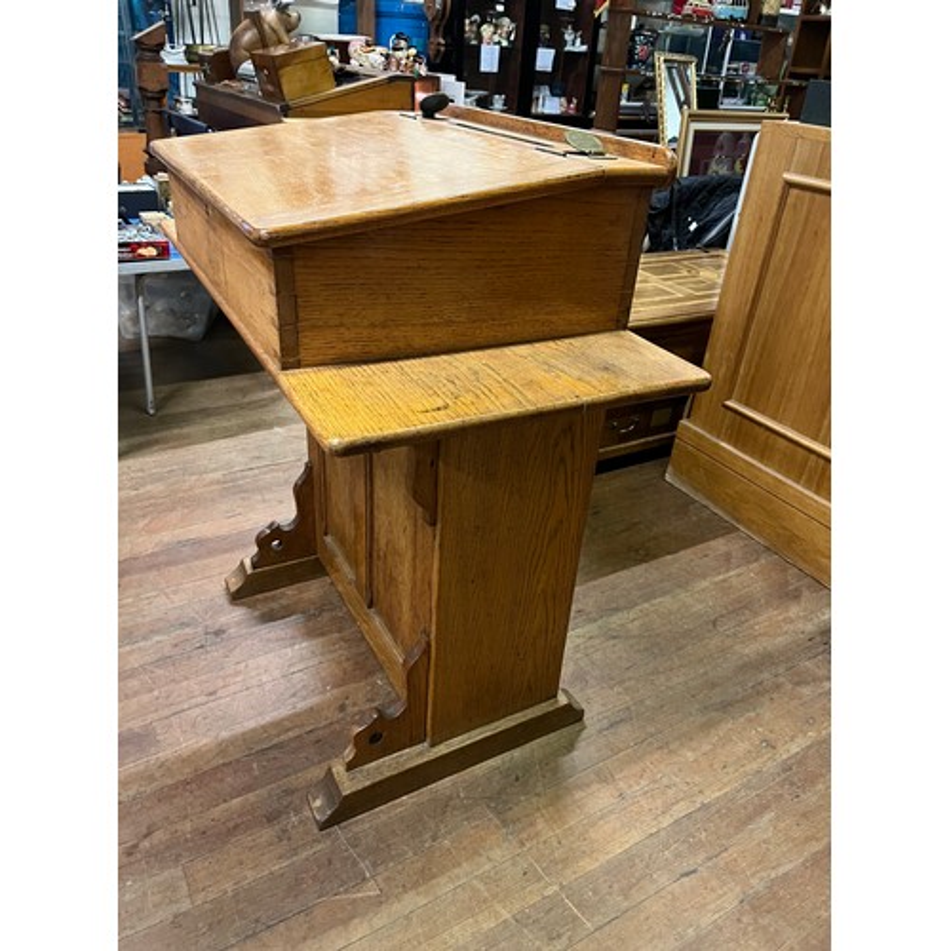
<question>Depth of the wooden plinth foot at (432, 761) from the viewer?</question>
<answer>The wooden plinth foot at (432, 761) sits about 200.8 centimeters away.</answer>
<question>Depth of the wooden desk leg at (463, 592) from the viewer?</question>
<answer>The wooden desk leg at (463, 592) sits about 185.7 centimeters away.</answer>
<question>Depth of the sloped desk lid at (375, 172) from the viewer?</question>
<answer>The sloped desk lid at (375, 172) sits about 163.7 centimeters away.</answer>
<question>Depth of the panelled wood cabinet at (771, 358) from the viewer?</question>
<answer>The panelled wood cabinet at (771, 358) sits about 268.3 centimeters away.</answer>
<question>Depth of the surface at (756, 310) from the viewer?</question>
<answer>The surface at (756, 310) sits about 268.9 centimeters away.</answer>
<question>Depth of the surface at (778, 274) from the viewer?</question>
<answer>The surface at (778, 274) sits about 261.1 centimeters away.</answer>
